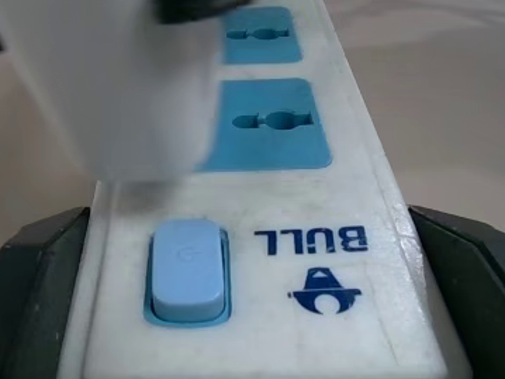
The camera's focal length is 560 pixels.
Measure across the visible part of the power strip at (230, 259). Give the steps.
Physical size ≈ 6.1 cm
Edge pixels: (69, 323), (400, 193)
Size in pixels = √((400 - 69)² + (323 - 193)²) = 356 px
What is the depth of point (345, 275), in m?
0.09
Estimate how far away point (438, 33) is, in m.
0.22
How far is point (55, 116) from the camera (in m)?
0.07
